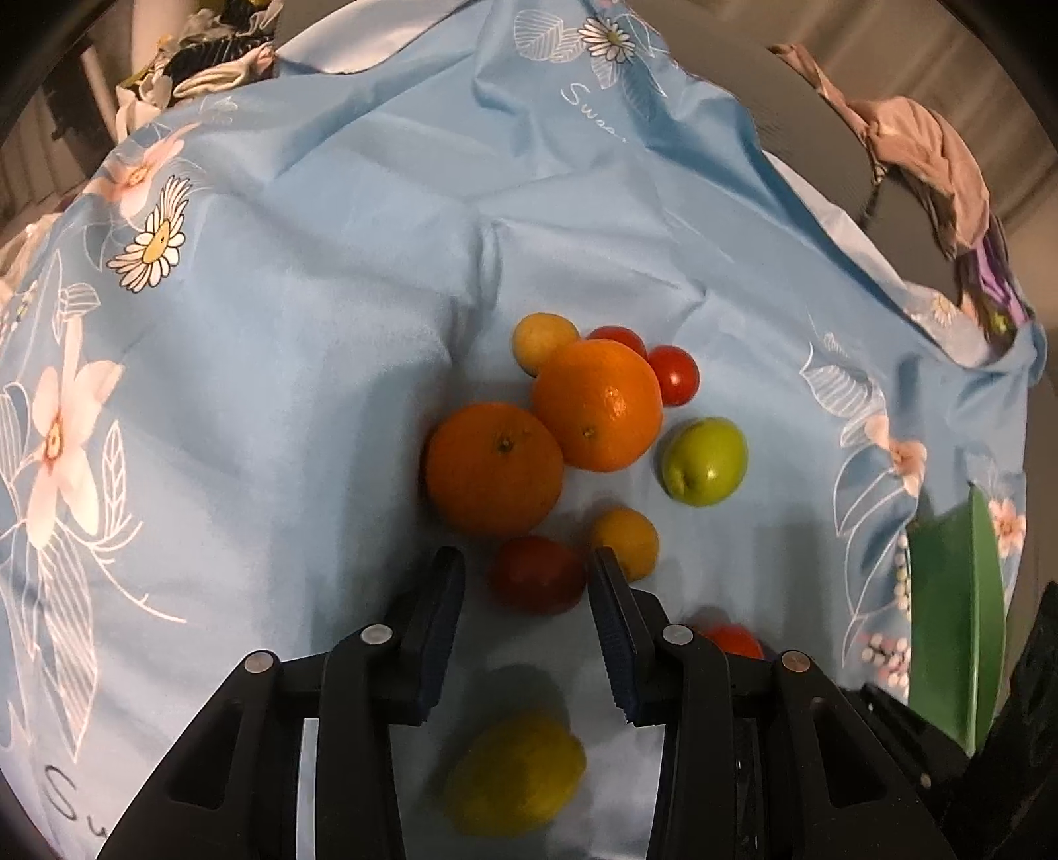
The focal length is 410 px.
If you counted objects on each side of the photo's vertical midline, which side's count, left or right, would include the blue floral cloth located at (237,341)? Left.
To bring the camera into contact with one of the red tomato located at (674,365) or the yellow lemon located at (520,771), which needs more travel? The red tomato.
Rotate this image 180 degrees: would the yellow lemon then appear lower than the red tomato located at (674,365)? No.
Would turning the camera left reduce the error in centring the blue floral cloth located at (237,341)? Yes.
